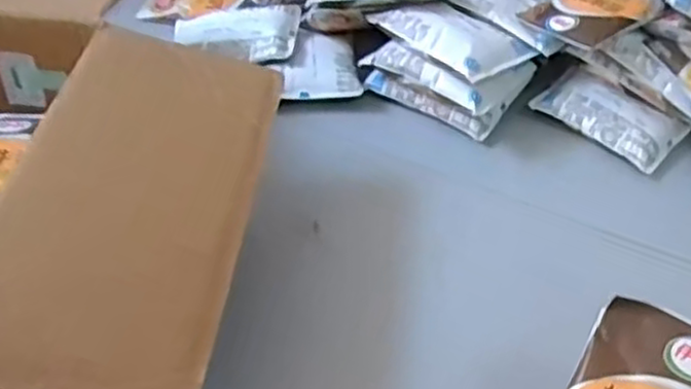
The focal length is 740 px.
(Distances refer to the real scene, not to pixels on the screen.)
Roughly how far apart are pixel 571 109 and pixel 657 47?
3.55 inches

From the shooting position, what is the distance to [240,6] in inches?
30.41

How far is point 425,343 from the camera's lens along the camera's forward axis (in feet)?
1.772

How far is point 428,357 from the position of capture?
535 millimetres

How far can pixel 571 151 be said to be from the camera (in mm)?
639

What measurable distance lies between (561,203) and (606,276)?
7.8 cm

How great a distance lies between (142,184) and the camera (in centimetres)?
45.6

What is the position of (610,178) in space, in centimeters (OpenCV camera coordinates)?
(23.0, -1.4, 61.4)

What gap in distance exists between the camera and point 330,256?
0.563 meters

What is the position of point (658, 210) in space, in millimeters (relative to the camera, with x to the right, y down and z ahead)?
(264, 13, 589)

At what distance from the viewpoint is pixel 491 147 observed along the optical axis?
2.126 feet

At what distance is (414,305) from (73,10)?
44.6 centimetres

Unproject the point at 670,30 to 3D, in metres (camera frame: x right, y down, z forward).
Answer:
(0.287, -0.143, 0.626)

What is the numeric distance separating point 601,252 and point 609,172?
0.289 feet

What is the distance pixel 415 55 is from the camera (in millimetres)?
652

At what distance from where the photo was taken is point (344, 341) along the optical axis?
0.534m
